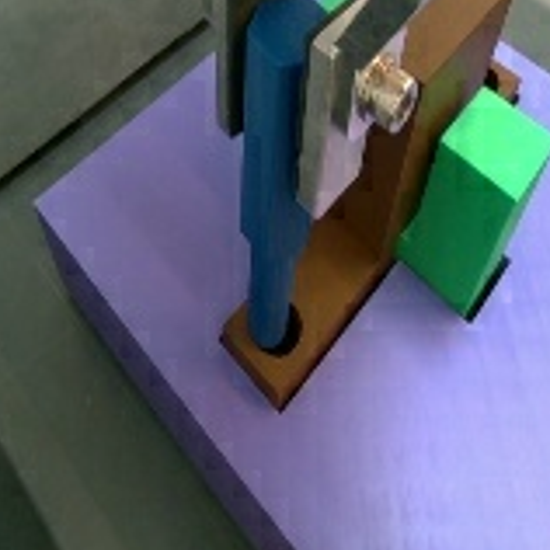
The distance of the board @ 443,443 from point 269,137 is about one hundred thirteen millimetres.
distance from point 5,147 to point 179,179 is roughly one hundred thirty-one millimetres
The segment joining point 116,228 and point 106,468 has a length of eighty-two millimetres.
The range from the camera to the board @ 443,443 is two hundred one millimetres.
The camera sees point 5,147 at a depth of three hundred eleven millimetres.
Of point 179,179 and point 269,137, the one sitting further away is point 179,179.
